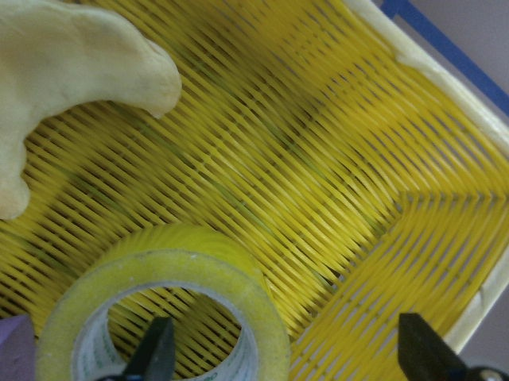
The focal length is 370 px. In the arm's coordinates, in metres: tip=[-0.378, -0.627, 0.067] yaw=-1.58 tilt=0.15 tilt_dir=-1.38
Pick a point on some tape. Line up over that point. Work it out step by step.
Tape: at (195, 258)
Going straight down, the gripper lands at: (278, 314)
Gap right in the picture ≈ -0.037 m
Gap up in the picture ≈ 0.029 m
Picture right, in the arm's axes = (cos(yaw), sin(yaw)) = (cos(-1.58), sin(-1.58)) = (-0.009, -1.000)
Picture up, in the arm's axes = (-sin(yaw), cos(yaw)) = (1.000, -0.009)
Move = gap right * picture right + gap up * picture up = -0.037 * (-0.009, -1.000) + 0.029 * (1.000, -0.009) = (0.029, 0.037) m
New position = tip + move = (-0.378, -0.627) + (0.029, 0.037) = (-0.349, -0.590) m
Distance to move = sqrt(0.029^2 + 0.037^2) = 0.047 m
Lined up before the move (within 0.02 m)? 0.047 >= 0.02, so no
